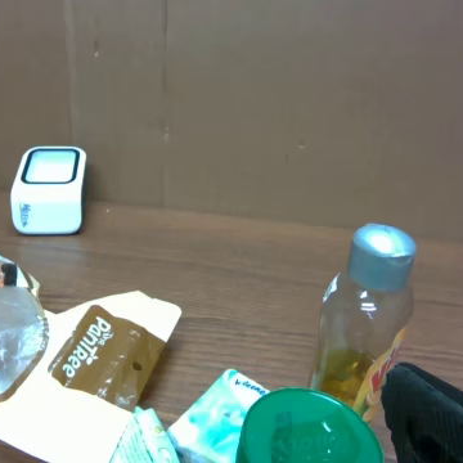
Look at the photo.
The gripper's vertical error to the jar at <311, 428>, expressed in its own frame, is 0.101 m down.
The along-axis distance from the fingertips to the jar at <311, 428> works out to 0.072 m.
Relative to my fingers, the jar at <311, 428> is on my right.
